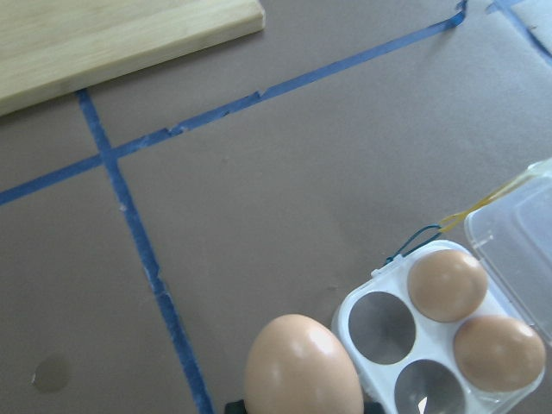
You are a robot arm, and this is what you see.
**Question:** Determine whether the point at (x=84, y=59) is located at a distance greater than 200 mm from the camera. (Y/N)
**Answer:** Y

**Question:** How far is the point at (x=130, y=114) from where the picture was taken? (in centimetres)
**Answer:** 32.5 cm

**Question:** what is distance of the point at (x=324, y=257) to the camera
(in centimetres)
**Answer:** 29.2 cm

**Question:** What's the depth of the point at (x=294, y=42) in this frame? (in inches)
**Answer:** 14.4 in

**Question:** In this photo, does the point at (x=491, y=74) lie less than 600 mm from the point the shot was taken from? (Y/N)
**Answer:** Y

